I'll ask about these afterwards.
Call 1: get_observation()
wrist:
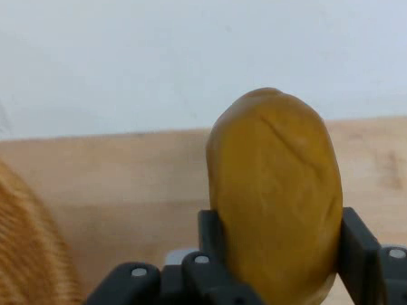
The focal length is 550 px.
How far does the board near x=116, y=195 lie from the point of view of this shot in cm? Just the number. 32.6
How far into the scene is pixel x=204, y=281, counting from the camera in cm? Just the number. 13.5
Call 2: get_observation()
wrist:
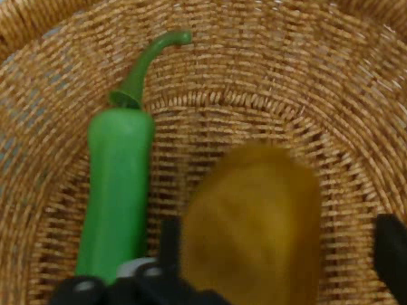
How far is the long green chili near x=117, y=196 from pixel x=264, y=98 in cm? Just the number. 9.0
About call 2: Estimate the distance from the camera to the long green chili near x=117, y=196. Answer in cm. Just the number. 25.1
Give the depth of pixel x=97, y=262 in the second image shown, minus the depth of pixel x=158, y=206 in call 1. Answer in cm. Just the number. -7.9
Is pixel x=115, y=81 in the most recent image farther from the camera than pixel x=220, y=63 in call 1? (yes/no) no
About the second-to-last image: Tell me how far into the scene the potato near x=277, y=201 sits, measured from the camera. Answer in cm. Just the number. 18.1
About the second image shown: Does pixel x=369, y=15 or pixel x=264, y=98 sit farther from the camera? pixel x=264, y=98
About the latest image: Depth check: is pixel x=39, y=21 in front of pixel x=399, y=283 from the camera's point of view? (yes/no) no
